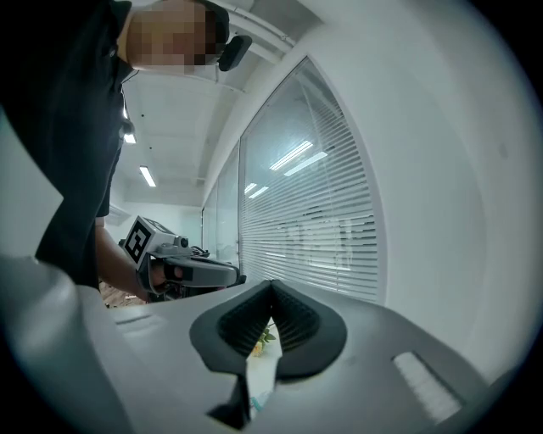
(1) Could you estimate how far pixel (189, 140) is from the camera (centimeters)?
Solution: 253.8 cm
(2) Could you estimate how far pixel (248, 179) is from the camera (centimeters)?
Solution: 116.0 cm
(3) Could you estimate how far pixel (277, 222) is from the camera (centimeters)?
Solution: 76.7 cm
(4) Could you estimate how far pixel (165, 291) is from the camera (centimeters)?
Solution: 14.5 cm
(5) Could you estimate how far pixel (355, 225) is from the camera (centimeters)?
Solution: 40.5 cm
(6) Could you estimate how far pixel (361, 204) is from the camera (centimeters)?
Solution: 39.4 cm
